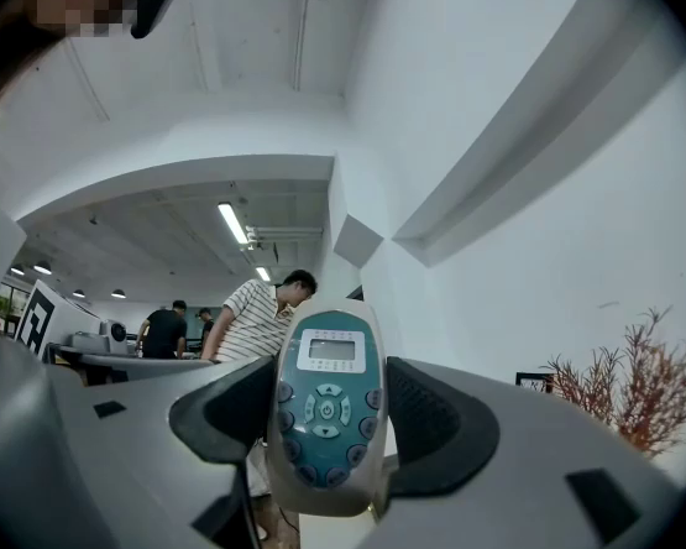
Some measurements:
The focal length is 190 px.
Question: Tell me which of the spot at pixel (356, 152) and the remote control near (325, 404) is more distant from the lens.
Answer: The spot at pixel (356, 152)

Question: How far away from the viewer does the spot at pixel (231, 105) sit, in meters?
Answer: 1.096 meters

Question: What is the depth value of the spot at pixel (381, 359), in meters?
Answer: 0.093 meters

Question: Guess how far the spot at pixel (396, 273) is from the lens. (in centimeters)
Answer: 76.9 centimeters

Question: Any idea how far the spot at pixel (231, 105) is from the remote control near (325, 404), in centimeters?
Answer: 204.8 centimeters

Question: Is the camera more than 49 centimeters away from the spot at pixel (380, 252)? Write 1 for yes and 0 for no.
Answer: 1

